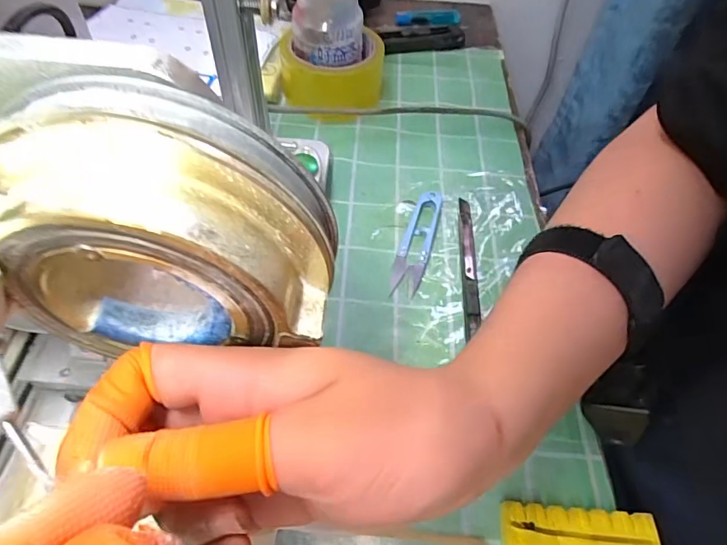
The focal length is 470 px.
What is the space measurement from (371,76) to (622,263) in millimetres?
310

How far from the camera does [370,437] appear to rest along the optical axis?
138 mm

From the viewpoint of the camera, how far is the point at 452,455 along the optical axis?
14.6 cm

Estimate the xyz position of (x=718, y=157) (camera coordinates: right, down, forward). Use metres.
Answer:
(0.177, -0.057, 0.238)

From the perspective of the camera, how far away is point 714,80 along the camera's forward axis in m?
0.235

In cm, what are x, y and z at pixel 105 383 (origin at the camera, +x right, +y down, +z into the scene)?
(-8.6, 3.7, 15.4)

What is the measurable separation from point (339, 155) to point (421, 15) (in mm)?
271

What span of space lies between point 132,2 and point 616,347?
57.8cm

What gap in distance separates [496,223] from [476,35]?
28.9cm

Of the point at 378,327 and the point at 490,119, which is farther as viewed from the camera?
the point at 490,119

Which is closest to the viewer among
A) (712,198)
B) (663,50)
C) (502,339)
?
(502,339)

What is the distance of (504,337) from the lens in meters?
0.190

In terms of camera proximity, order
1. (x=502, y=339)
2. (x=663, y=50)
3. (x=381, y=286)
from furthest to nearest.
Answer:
1. (x=663, y=50)
2. (x=381, y=286)
3. (x=502, y=339)

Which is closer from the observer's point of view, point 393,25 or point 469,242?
point 469,242

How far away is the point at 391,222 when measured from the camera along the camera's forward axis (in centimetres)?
38.4

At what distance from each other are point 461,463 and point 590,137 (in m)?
0.587

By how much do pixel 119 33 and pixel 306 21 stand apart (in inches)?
8.66

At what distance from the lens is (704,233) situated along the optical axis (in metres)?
0.272

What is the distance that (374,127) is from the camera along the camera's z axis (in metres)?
0.445

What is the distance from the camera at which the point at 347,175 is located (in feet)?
1.336

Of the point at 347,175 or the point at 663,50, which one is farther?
the point at 663,50

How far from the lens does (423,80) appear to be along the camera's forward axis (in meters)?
0.498

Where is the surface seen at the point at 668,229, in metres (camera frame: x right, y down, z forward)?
(0.177, -0.025, 0.276)
